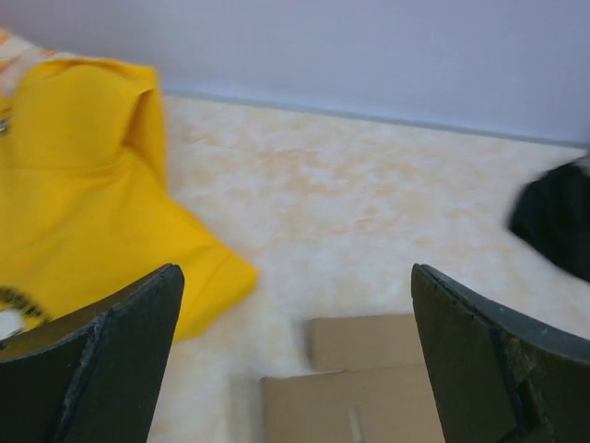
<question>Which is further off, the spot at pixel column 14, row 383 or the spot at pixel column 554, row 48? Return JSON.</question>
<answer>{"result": "spot at pixel column 554, row 48"}</answer>
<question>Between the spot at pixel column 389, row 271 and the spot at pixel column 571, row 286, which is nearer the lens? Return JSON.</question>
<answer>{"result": "spot at pixel column 389, row 271"}</answer>
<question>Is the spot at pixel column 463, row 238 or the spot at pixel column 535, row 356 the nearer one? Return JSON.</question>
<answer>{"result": "spot at pixel column 535, row 356"}</answer>
